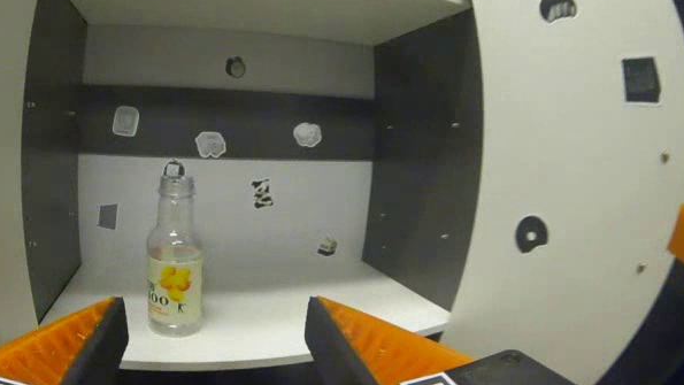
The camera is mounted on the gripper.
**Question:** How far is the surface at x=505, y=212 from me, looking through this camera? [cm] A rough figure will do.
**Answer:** 37 cm

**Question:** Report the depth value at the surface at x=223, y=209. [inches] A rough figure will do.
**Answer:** 22 in

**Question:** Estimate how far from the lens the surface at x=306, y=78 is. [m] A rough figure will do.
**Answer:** 0.56 m

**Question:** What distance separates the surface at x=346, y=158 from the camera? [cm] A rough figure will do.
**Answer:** 62 cm

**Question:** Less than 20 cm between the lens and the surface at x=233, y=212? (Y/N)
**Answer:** N

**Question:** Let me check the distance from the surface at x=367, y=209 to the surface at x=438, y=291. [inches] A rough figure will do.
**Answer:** 9 in

